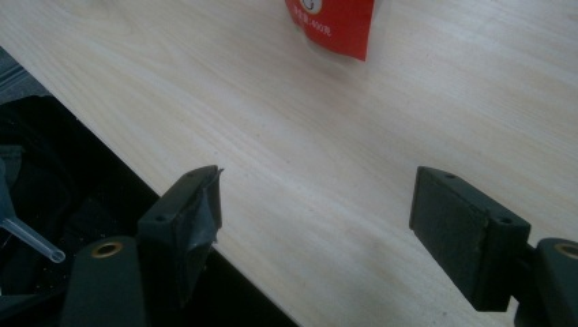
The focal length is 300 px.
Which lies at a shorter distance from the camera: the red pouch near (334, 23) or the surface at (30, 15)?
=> red pouch near (334, 23)
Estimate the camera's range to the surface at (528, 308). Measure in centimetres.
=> 6.2
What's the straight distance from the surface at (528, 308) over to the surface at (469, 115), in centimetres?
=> 12.2
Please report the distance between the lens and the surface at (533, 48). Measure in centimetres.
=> 18.2
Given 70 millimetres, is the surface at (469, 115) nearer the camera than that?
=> no
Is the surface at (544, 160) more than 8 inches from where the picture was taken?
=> no
